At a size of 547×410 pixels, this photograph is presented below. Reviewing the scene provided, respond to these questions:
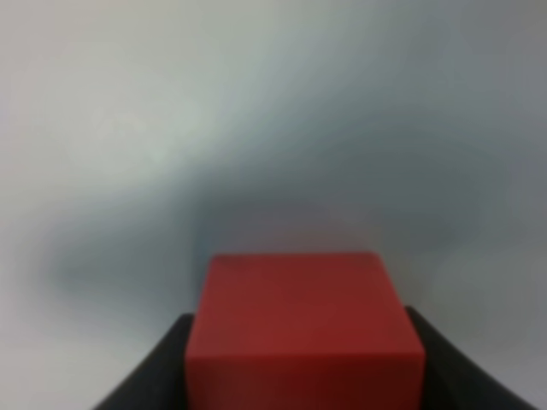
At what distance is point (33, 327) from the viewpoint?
13.8cm

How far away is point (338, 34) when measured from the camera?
111 millimetres

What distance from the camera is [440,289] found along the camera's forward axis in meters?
0.133

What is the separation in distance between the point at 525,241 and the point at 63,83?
0.376 ft

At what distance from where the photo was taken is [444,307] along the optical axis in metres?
0.135

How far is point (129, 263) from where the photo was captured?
0.430 feet

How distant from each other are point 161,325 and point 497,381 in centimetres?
8.1

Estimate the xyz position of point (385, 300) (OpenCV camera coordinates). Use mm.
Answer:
(26, 21, 116)

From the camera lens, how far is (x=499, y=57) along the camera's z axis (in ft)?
0.366

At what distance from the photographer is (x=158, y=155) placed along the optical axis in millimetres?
121

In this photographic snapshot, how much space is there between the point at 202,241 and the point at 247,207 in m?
0.014

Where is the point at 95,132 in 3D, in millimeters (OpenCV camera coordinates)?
(-40, -17, 119)

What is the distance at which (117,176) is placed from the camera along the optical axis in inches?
4.84
